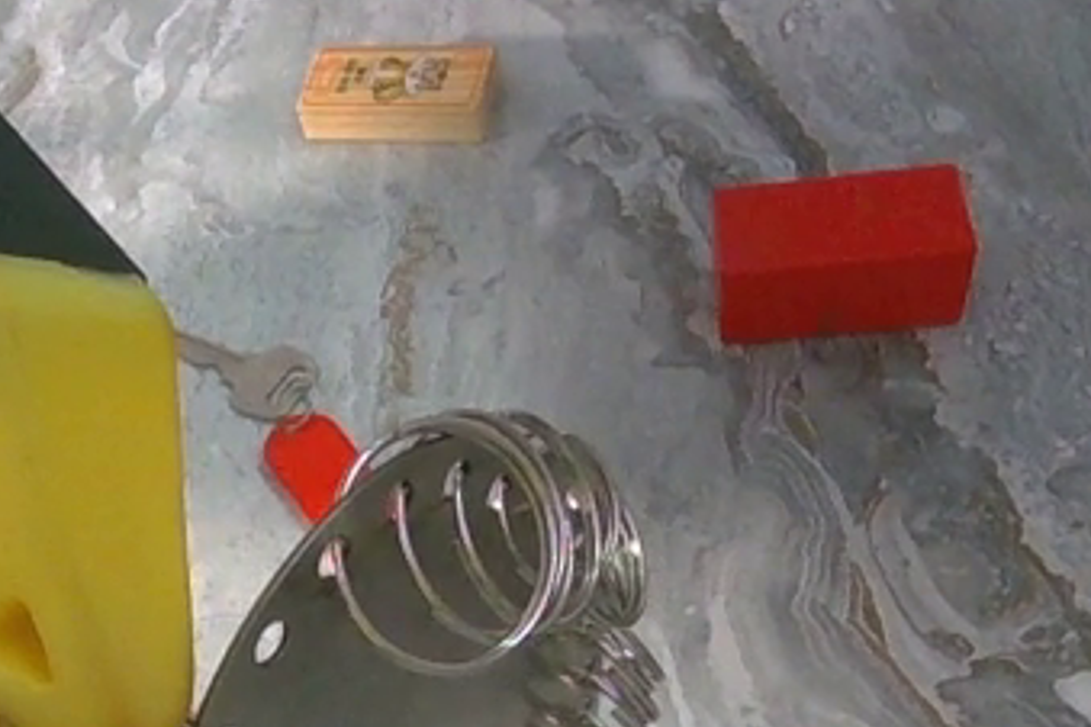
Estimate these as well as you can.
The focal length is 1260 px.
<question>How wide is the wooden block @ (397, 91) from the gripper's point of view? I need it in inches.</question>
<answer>I'd say 1.3 inches.</answer>
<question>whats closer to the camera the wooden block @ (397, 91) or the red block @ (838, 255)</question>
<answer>Going with the red block.</answer>
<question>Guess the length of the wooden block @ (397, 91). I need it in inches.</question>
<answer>I'd guess 2.4 inches.</answer>
